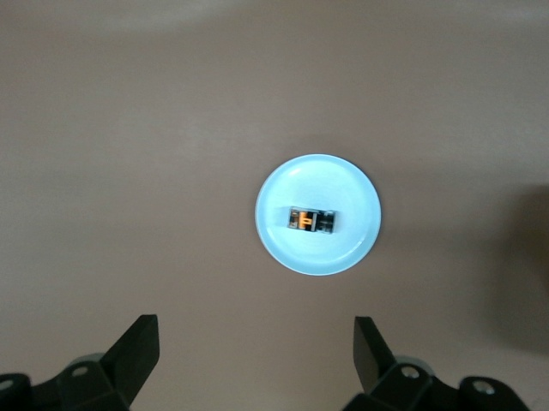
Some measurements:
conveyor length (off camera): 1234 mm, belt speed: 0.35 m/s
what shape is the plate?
The plate is round.
I want to know how far the spot at (312, 219) is from the camera. (in metres) Just the number.
0.483
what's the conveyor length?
1234 mm
Work out how far point (173, 278) is from the camera's viewpoint. (in metres) Just the number.
0.570
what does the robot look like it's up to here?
It seems to be going for the small item in the middle of the view, probably to pick it up.
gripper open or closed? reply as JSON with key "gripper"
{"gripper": "open"}
